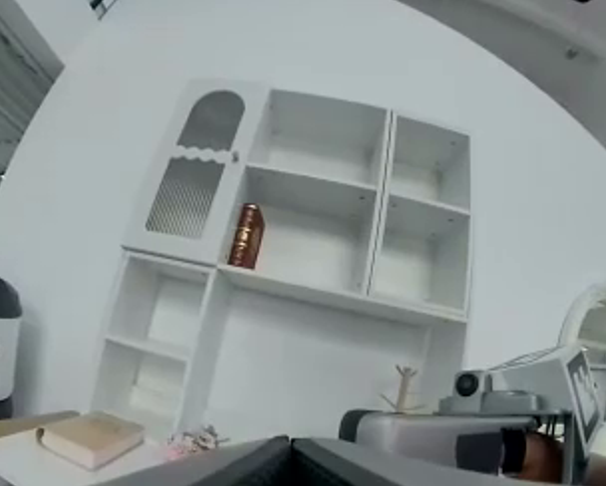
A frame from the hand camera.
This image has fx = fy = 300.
camera depth of point <547, 198> (meters) = 1.204
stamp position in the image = not visible
